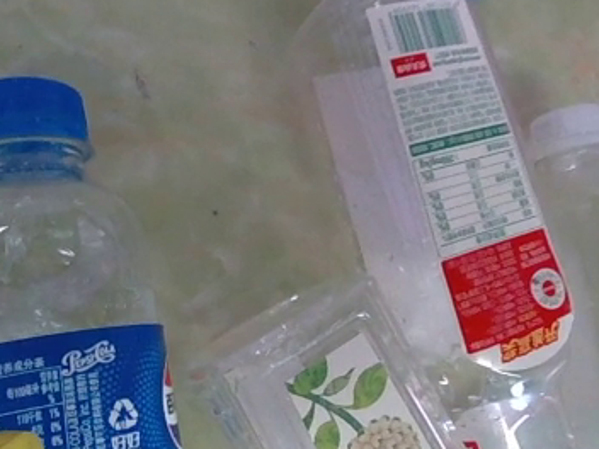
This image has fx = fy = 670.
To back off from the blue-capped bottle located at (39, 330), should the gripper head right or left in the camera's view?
Right.

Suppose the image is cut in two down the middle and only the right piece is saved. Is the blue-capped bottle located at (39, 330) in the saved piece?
No.

